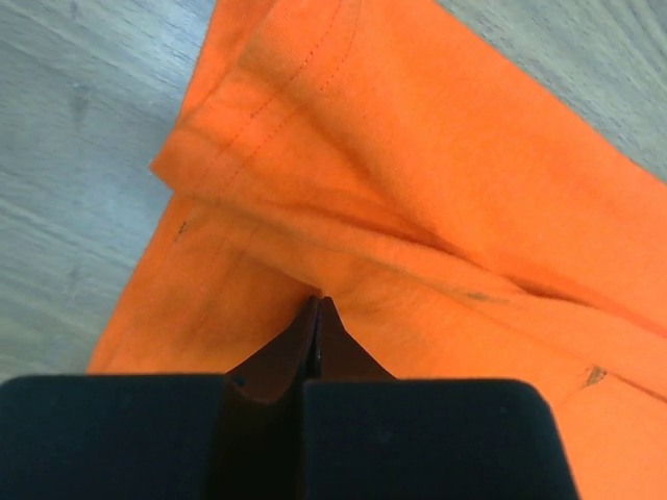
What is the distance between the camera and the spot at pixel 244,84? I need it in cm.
I'd estimate 12.5 centimeters.

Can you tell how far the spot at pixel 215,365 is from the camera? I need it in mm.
Close to 157 millimeters.

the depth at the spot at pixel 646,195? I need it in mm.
Maybe 159 millimeters.

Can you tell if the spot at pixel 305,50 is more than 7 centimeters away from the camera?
Yes.

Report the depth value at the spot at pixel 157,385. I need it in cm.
Close to 3.4 centimeters.

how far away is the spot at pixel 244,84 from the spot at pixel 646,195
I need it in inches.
About 6.2 inches.

